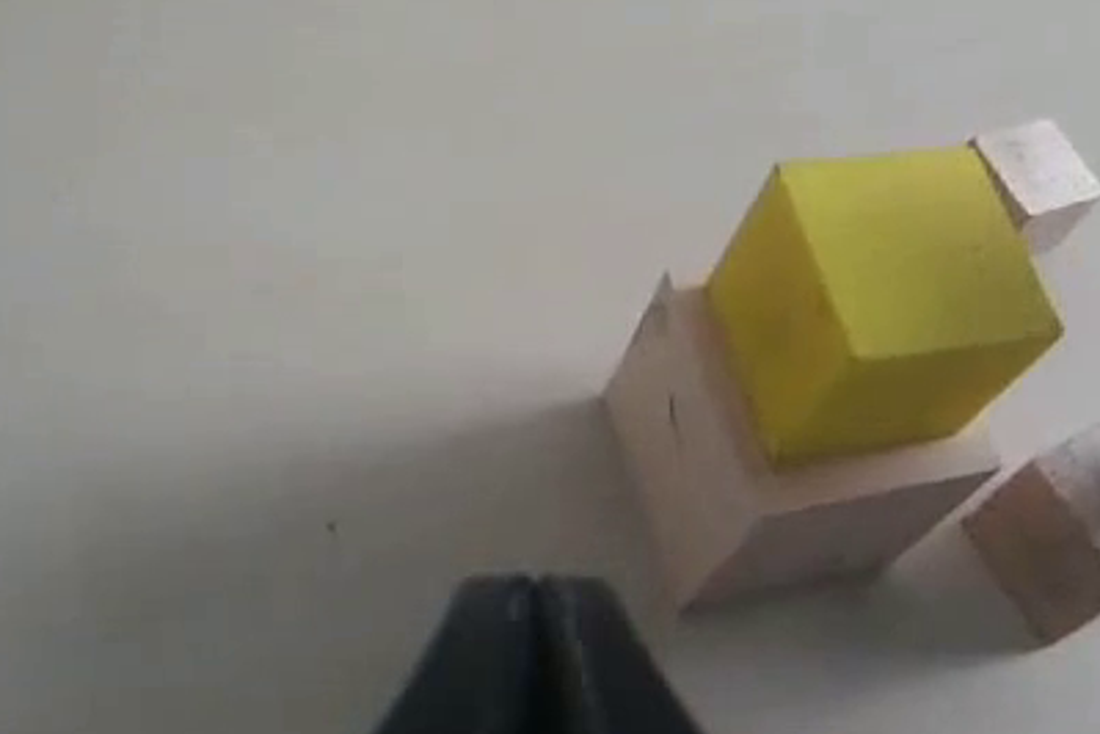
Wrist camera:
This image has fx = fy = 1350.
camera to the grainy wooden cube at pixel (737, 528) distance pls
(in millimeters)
Approximately 381 millimeters.
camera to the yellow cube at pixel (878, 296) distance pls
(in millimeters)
Approximately 333 millimeters.
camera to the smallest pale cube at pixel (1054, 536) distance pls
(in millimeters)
Approximately 431 millimeters.
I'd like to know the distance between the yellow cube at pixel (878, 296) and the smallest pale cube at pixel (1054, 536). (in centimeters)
Looks like 14.7 centimeters.
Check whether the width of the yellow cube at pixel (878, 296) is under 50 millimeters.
No
